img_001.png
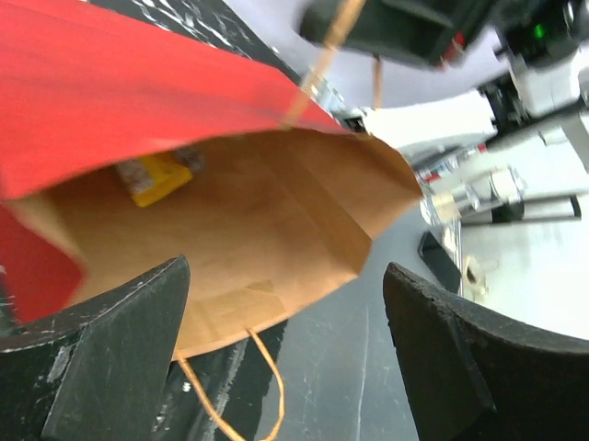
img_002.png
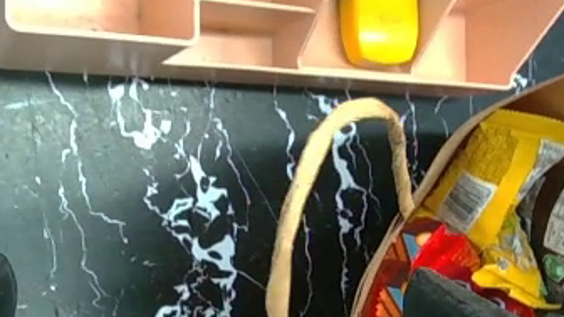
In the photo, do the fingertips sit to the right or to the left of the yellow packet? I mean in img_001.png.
right
